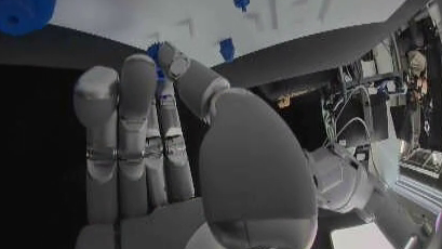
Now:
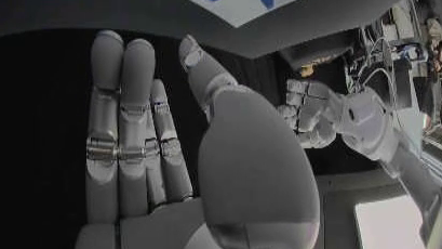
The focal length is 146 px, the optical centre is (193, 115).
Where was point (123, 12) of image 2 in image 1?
[74, 58]
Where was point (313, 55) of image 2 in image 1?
[290, 90]
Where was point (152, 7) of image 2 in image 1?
[102, 54]
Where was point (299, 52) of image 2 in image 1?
[274, 87]
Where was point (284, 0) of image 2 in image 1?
[247, 50]
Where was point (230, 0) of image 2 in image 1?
[185, 50]
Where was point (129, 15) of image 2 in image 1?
[80, 60]
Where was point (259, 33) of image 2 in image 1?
[226, 75]
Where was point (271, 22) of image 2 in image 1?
[238, 66]
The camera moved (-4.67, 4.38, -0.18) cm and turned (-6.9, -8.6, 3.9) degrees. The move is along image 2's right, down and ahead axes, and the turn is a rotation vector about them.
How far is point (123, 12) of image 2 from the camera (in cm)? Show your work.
In image 1: (74, 58)
Lens distortion: too large to triangulate
Estimated depth ≈ 17.2 cm
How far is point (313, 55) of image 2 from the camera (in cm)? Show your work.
In image 1: (290, 90)
Lens distortion: too large to triangulate
Estimated depth ≈ 93.3 cm
